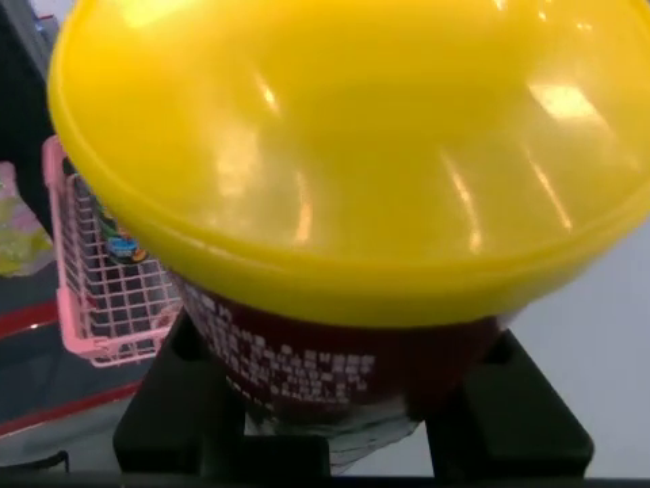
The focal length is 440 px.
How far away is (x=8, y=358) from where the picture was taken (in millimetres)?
987

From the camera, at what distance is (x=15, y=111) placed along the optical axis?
0.55 m

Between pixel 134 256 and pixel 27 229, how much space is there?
182 mm

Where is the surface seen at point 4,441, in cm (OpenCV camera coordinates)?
(-76.2, 47.0, 100.0)

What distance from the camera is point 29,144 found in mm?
580

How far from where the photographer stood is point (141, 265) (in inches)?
24.10

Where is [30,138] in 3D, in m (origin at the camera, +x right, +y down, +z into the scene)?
(-0.400, -0.142, 0.574)

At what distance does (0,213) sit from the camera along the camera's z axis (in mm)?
579

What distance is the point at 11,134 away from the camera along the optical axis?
1.875 ft

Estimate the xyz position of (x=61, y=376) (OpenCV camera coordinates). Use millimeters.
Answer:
(-613, 309, 989)

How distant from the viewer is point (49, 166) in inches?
21.11

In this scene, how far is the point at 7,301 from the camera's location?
2.168 ft

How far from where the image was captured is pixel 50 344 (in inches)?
39.76
